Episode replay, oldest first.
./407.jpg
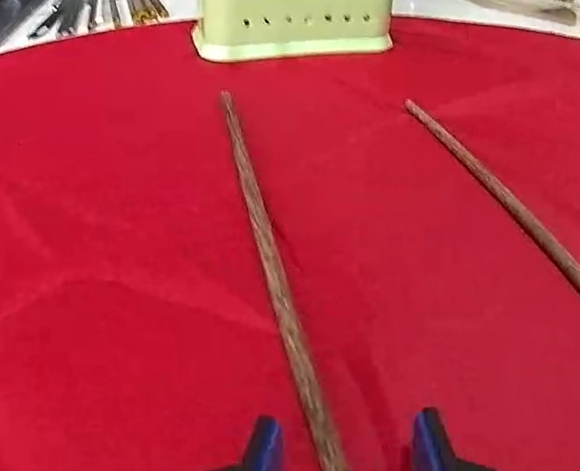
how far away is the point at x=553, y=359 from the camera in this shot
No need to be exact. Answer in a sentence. I'd say 0.15 metres.
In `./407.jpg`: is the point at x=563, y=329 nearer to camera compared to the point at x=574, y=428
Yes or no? No
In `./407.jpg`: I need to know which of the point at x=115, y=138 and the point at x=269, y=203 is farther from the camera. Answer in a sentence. The farther one is the point at x=115, y=138.
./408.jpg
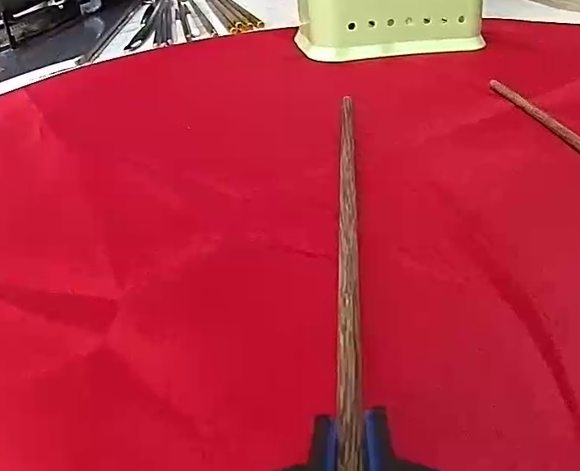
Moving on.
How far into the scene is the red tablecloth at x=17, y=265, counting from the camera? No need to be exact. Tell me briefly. Somewhere near 0.21 metres.
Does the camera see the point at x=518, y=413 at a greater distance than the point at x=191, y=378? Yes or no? No
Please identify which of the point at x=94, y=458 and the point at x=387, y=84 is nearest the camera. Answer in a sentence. The point at x=94, y=458 is closest.
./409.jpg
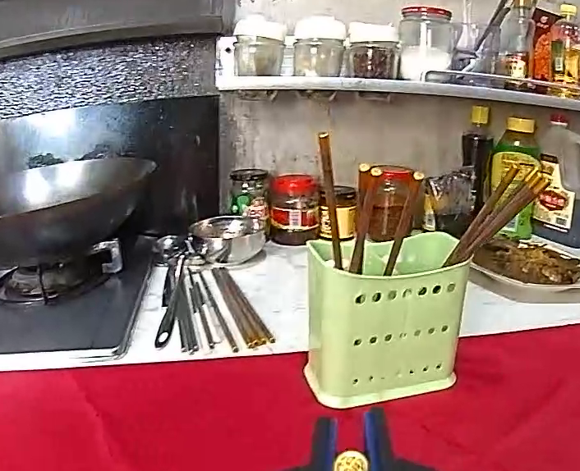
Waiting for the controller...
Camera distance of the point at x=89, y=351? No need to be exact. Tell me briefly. 0.52 metres or so.
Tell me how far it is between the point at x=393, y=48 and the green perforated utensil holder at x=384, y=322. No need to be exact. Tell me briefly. About 0.54 metres, straight-line.
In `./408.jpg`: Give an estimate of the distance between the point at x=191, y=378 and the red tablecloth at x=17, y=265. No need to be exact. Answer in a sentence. I'd say 0.11 metres.
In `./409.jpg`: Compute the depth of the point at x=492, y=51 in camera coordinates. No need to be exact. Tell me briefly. Close to 0.80 metres.
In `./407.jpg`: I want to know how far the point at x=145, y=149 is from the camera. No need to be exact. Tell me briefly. 0.24 metres from the camera.
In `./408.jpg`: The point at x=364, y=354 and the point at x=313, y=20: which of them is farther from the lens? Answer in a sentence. The point at x=313, y=20 is deeper.
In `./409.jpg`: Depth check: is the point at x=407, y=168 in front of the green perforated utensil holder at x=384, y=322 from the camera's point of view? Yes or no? No
